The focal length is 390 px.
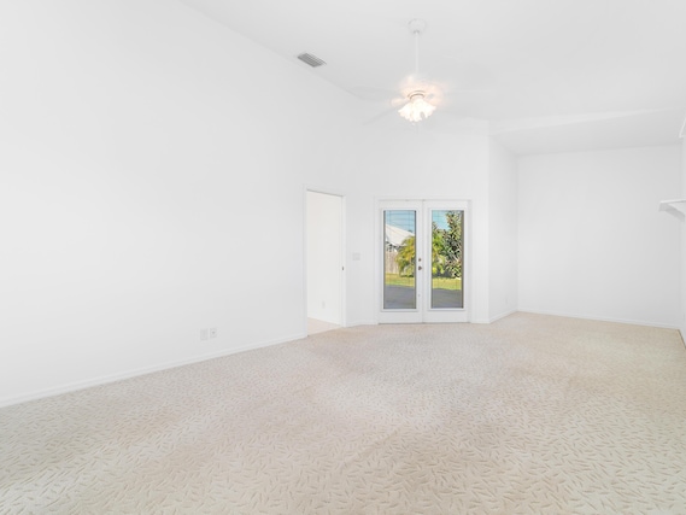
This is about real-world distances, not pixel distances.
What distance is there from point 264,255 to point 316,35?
2.73 metres

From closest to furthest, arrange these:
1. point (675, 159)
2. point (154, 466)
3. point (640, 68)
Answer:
point (154, 466) < point (640, 68) < point (675, 159)

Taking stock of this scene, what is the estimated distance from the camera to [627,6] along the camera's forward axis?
11.7ft

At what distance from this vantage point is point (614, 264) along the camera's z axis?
7.51 meters

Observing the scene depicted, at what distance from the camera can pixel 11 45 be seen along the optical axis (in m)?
3.14

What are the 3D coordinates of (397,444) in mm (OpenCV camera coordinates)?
(372, 1288, 2661)

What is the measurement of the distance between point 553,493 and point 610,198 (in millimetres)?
7057

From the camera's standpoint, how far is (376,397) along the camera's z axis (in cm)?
350

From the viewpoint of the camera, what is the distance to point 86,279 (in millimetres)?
3555

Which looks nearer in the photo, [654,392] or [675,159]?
[654,392]

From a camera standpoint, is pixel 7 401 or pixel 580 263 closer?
pixel 7 401

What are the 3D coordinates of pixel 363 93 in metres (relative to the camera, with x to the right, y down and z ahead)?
(0.32, -2.61, 6.14)

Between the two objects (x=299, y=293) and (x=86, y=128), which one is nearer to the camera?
(x=86, y=128)

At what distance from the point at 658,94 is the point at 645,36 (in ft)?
5.73

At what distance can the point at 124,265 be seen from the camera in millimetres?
3811

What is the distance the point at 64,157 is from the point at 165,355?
2.17 metres

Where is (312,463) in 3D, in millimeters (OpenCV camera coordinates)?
(-190, 1292, 2411)

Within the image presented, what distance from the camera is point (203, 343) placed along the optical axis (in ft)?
14.7

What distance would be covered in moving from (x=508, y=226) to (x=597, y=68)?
3.57 meters

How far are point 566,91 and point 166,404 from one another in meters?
6.15

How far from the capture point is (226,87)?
461cm

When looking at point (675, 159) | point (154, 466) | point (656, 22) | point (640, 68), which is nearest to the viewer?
point (154, 466)

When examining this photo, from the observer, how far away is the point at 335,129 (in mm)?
6093
